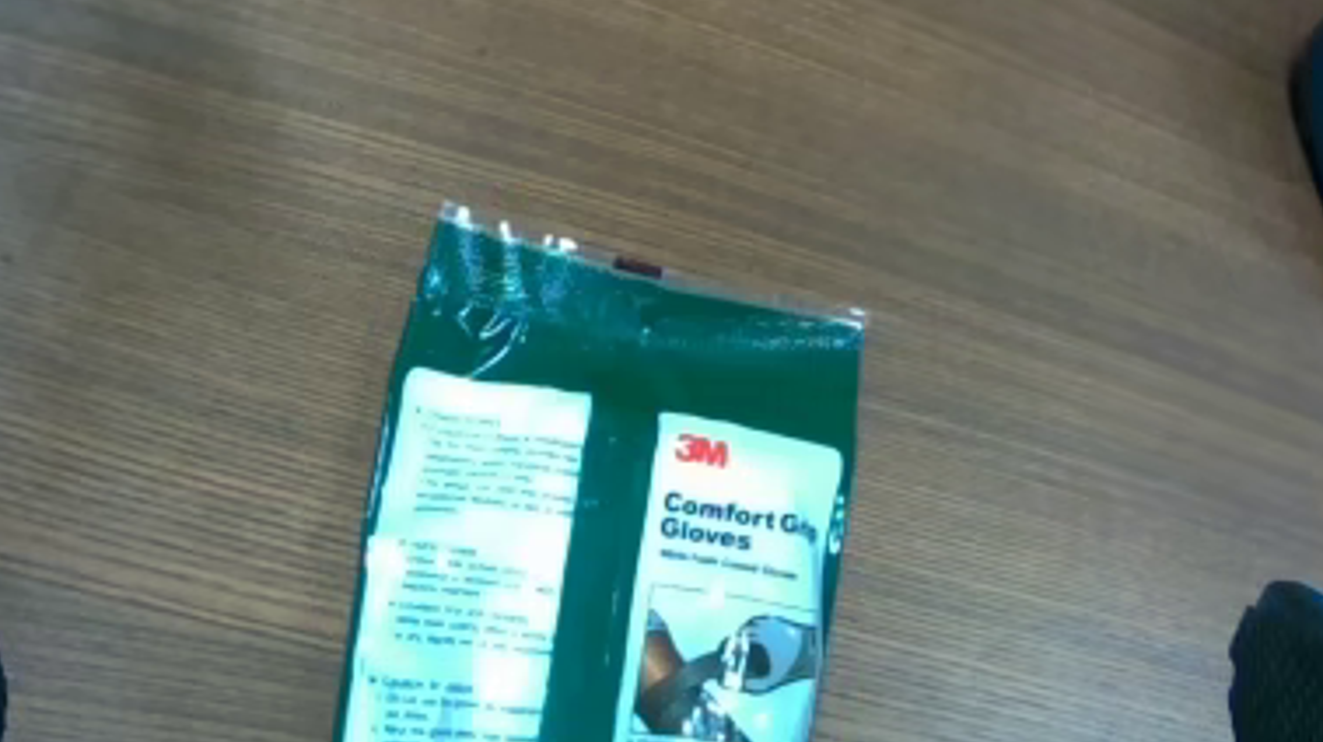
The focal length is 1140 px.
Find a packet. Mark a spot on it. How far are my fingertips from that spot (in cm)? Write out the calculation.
Where the fingertips would meet: at (632, 656), depth ≈ 9.5 cm
Packet: at (621, 407), depth ≈ 32.0 cm
Forward = object depth - fingertip depth = 32.0 - 9.5 = 22.5 cm
Right of the fingertips ≈ -0.5 cm
Down from the fingertips ≈ 0.9 cm
Distance = √(forward² + right² + down²) = √(22.5² + (-0.5)² + 0.9²) = 22.5 cm
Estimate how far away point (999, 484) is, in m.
0.367
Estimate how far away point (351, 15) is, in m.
0.335
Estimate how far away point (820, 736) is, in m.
0.326
